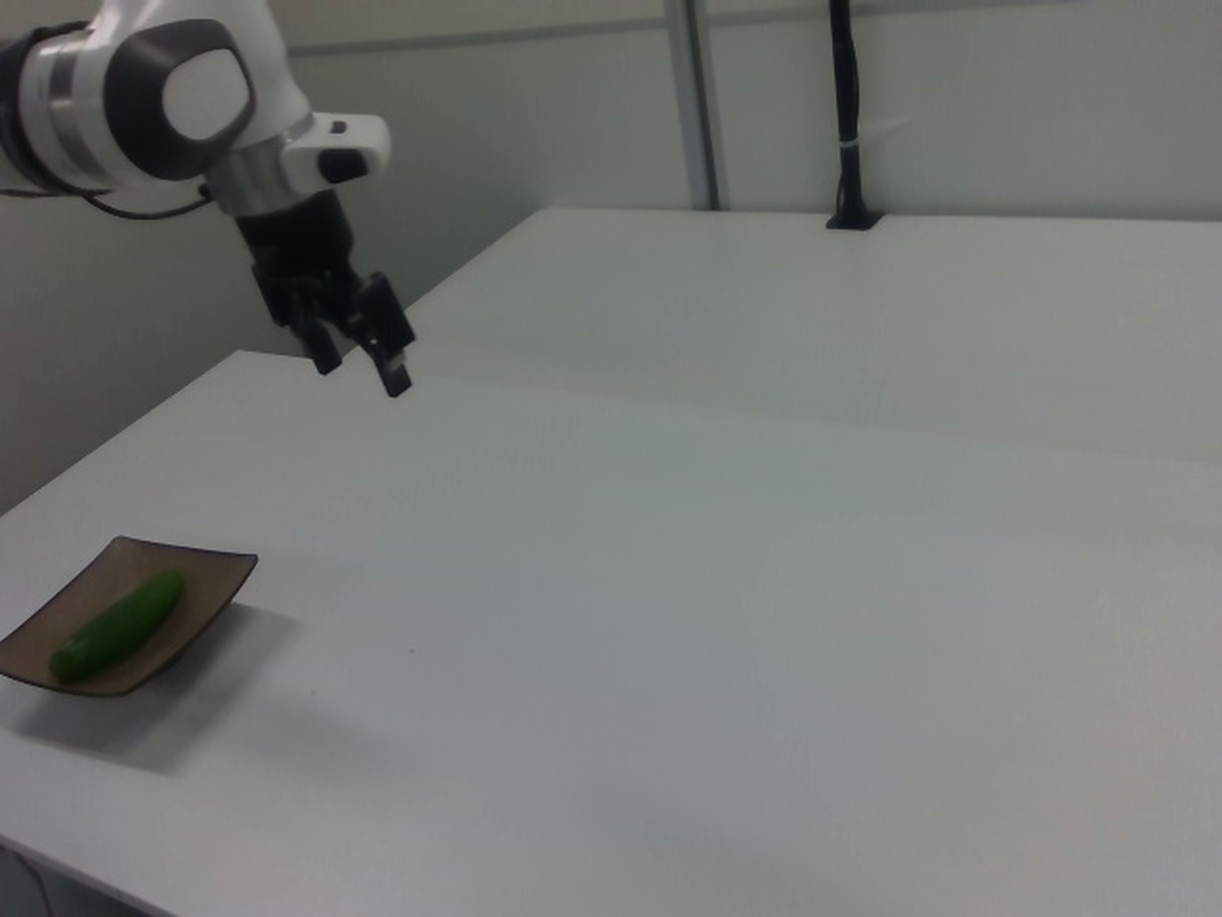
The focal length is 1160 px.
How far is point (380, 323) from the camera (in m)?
0.852
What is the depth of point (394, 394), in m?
0.905
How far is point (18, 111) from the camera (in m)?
0.701
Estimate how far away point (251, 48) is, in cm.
75.5
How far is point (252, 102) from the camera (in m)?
0.749
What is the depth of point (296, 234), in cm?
82.6
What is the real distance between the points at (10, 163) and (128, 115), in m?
0.107
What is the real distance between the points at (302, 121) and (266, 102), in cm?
3.1
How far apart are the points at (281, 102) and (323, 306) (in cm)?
15.3
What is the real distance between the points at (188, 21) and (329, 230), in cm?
17.4
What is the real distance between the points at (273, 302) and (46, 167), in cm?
23.6
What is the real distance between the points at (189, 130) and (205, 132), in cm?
1.1
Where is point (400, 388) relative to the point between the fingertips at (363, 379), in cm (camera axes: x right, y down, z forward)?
3.7, 1.0, -4.1
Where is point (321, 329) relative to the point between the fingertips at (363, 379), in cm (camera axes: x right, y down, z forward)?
-3.7, -4.1, 1.0
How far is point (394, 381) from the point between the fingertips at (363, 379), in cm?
5.7
